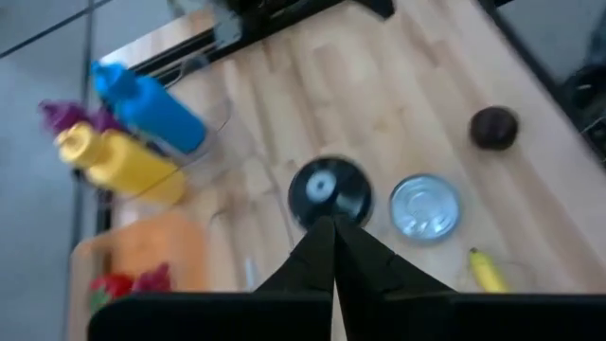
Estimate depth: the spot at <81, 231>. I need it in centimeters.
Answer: 173.0
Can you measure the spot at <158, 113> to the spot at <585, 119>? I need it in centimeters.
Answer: 57.9
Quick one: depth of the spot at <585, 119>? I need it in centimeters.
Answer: 38.1
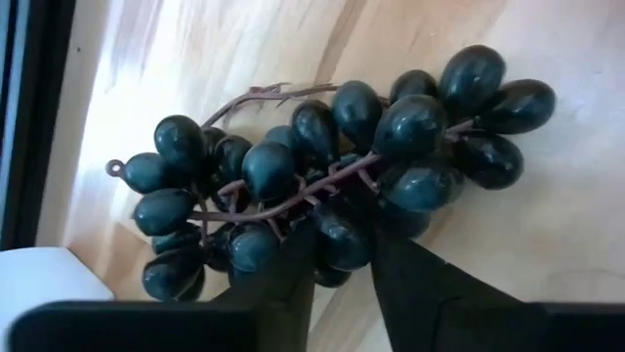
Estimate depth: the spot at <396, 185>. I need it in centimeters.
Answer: 8.9
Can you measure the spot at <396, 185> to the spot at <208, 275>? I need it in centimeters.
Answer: 11.8
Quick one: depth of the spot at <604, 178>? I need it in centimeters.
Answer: 10.1
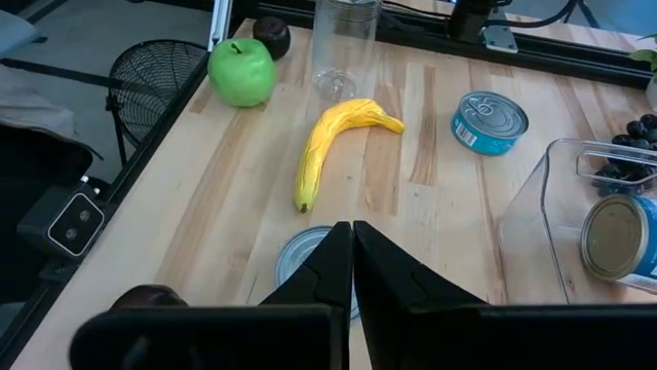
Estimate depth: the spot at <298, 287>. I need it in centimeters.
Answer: 6.4
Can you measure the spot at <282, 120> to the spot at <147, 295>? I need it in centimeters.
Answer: 25.1
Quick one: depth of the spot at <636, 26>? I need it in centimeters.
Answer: 259.2
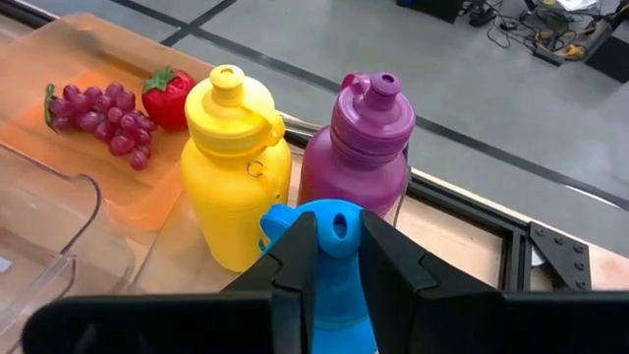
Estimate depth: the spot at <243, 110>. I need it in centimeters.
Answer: 16.1
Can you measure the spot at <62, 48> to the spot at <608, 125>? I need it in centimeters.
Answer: 256.7
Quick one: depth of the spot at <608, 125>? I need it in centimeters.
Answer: 189.1
